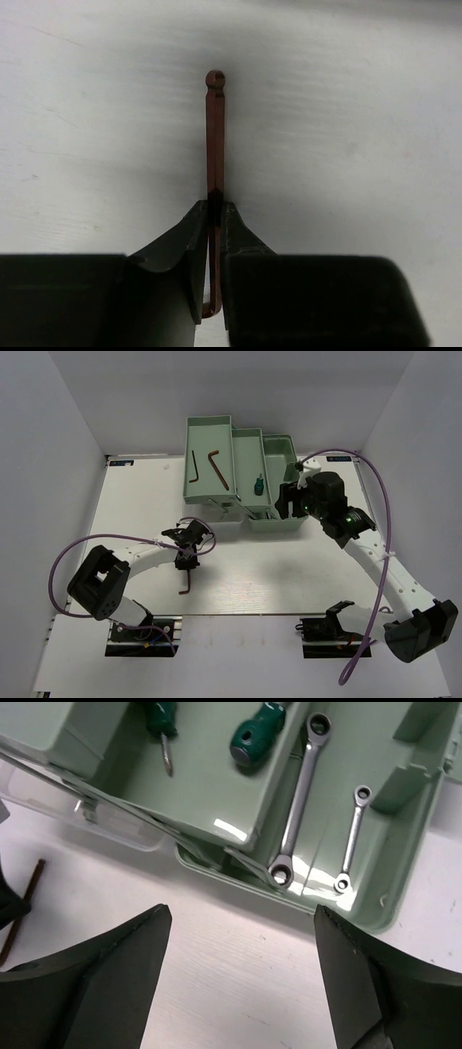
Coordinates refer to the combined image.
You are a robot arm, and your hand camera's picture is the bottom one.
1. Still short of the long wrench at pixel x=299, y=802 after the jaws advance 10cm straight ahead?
yes
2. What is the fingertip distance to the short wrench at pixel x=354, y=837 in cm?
approximately 27.8cm
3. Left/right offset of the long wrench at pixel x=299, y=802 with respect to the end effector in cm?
right 6.1cm
